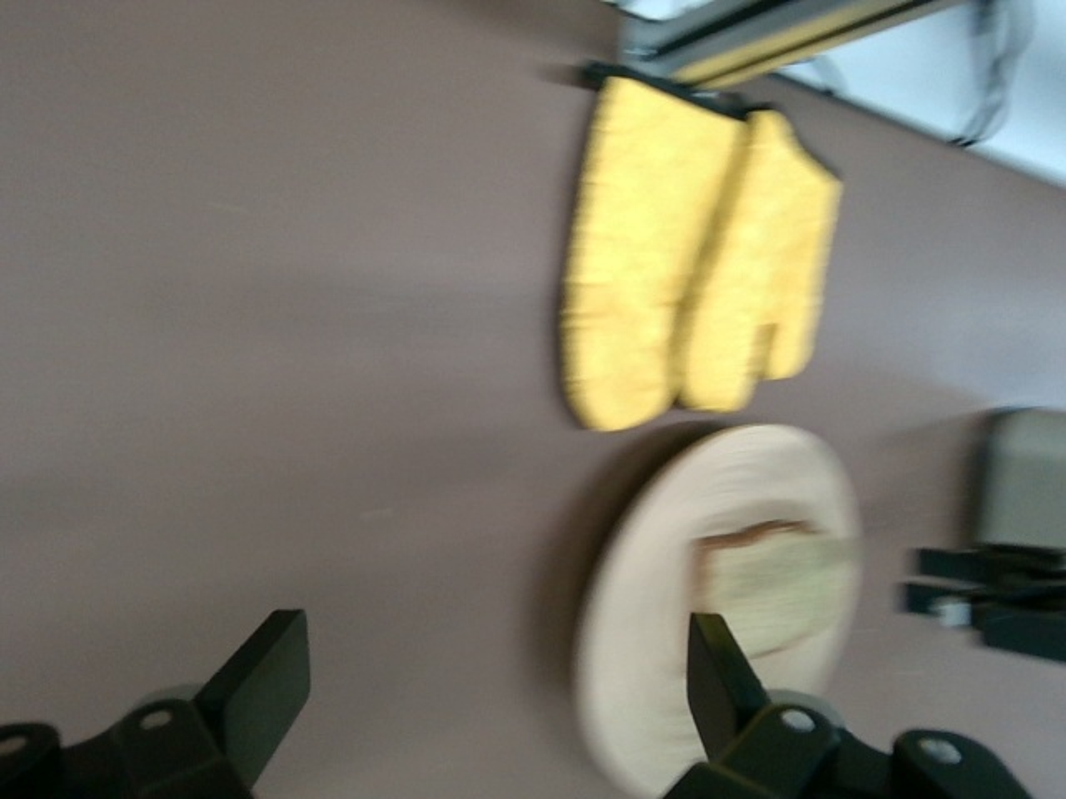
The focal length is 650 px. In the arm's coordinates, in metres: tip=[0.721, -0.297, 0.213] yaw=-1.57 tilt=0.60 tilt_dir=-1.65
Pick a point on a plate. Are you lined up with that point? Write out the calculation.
Plate: pixel (650, 633)
Spot straight below the gripper: (288, 484)
Error right in the image ≈ 0.259 m
Error up in the image ≈ -0.161 m
Image right, in the arm's axes = (cos(yaw), sin(yaw)) = (cos(-1.57), sin(-1.57)) = (0.001, -1.000)
Image up, in the arm's axes = (-sin(yaw), cos(yaw)) = (1.000, 0.001)
Move = error right * image right + error up * image up = 0.259 * (0.001, -1.000) + (-0.161) * (1.000, 0.001) = (-0.161, -0.259) m
New position = tip + move = (0.721, -0.297) + (-0.161, -0.259) = (0.560, -0.556) m
Distance to move = sqrt((-0.161)^2 + (-0.259)^2) = 0.305 m
Lined up (within 0.02 m)? 0.305 >= 0.02, so no
